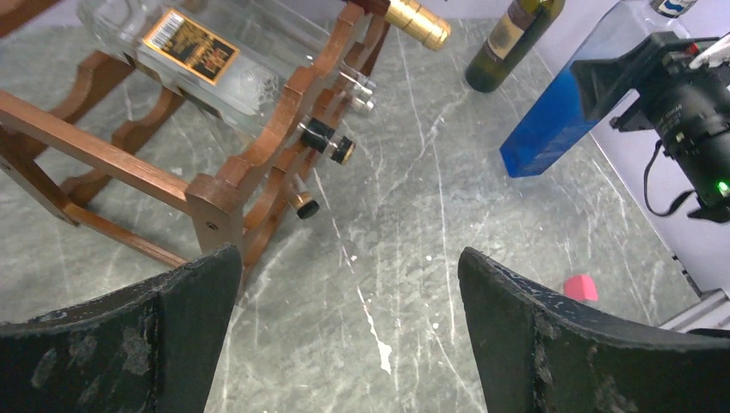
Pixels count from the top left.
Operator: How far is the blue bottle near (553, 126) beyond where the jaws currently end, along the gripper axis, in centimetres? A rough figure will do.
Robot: approximately 31 cm
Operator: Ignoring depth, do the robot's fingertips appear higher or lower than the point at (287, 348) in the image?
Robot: higher
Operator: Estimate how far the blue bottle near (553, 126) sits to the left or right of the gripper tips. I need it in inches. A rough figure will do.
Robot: 10 in right
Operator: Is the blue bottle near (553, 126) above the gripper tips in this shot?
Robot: yes
